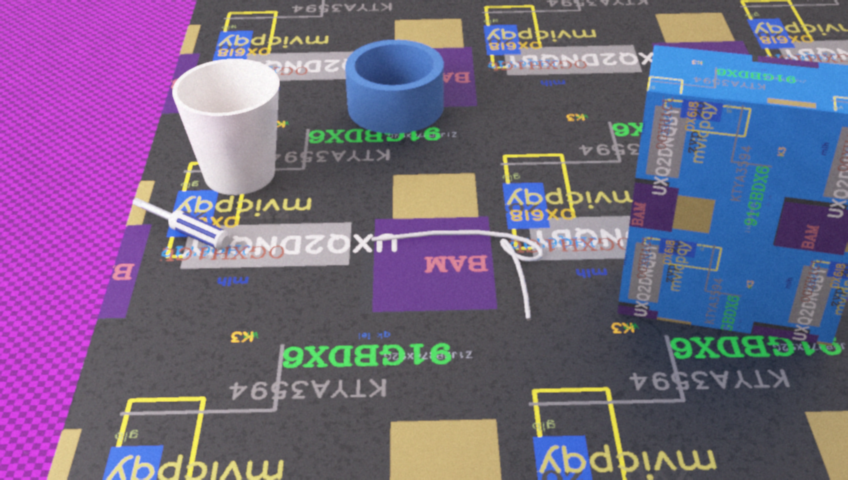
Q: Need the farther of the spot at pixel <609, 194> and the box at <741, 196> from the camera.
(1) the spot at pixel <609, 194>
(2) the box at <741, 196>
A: 1
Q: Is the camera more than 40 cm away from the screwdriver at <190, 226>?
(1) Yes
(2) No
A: 1
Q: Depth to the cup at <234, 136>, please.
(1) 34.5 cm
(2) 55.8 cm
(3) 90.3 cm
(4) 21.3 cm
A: 3
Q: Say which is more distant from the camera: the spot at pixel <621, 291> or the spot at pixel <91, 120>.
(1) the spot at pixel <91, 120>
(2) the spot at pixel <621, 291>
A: 1
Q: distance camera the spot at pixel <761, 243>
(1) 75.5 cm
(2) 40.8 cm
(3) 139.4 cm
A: 1
